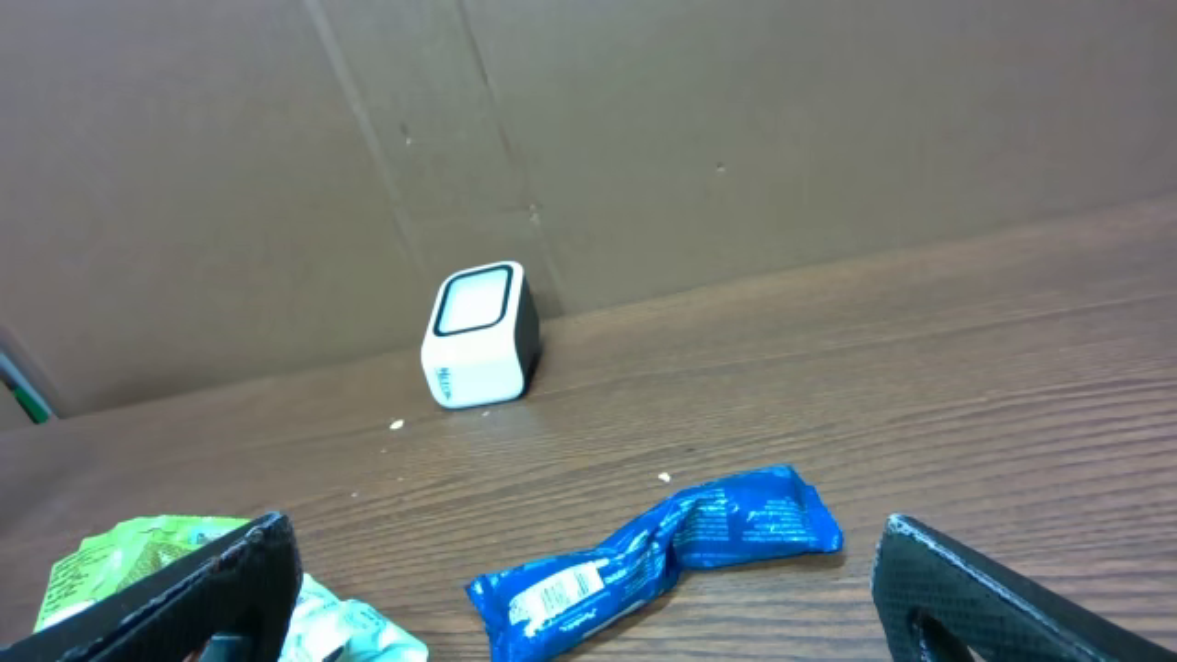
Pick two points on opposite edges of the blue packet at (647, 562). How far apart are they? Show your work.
True size ≈ 17.9 cm
Edges: (486, 623), (818, 498)
Apparent size = sqrt((818 - 486)^2 + (623 - 498)^2) = 355 px
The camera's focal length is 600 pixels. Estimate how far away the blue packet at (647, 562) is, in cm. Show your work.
Depth = focal length * true size / apparent size = 600 * 17.9 / 355 = 30.3 cm
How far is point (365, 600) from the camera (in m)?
0.360
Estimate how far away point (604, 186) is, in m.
0.599
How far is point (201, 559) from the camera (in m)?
0.075
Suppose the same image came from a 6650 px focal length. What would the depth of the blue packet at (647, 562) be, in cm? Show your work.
Depth = focal length * true size / apparent size = 6650 * 17.9 / 355 = 335.3 cm
